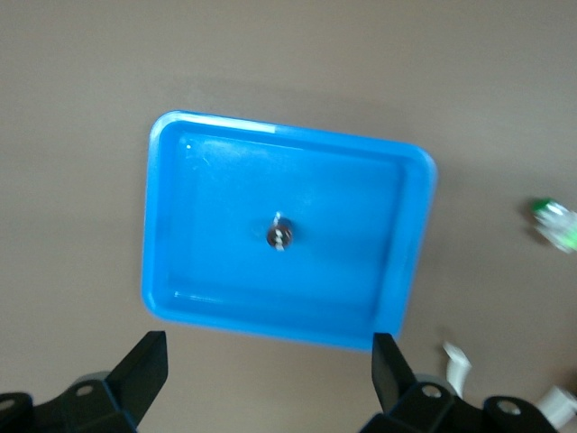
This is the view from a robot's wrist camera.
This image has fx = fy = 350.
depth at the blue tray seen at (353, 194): 17 in.
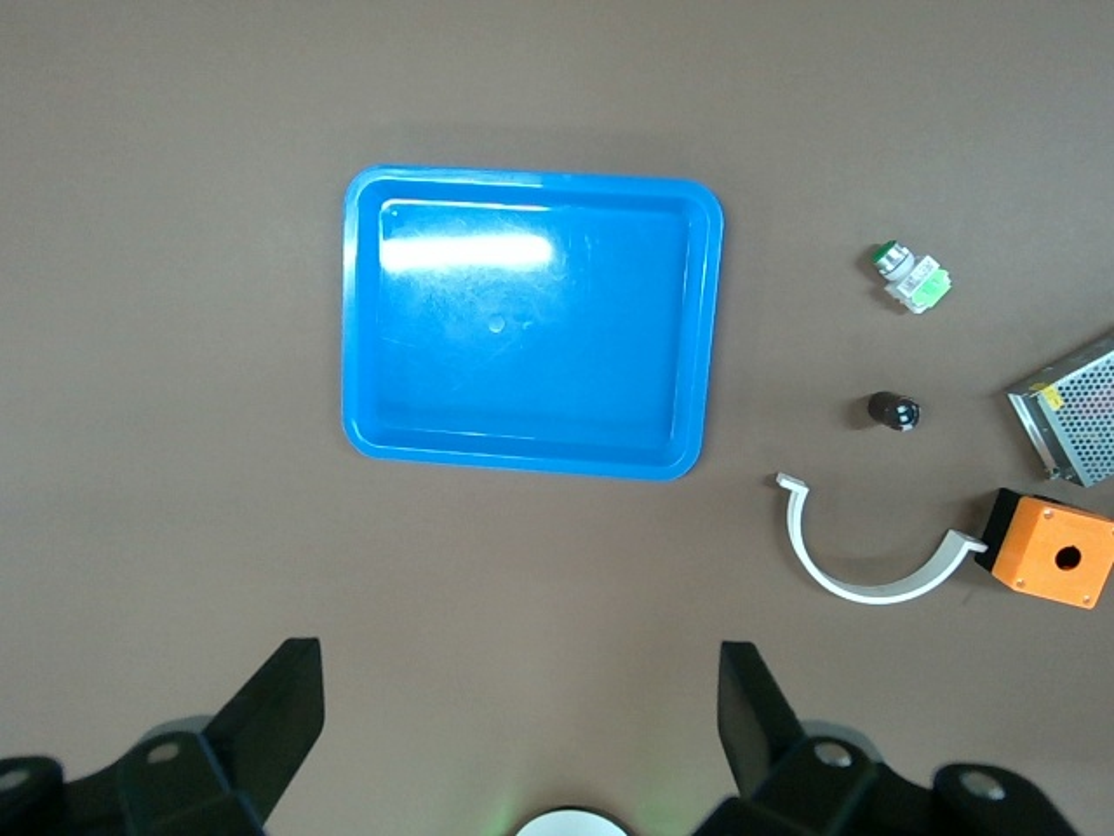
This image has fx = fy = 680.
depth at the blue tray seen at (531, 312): 25 in.
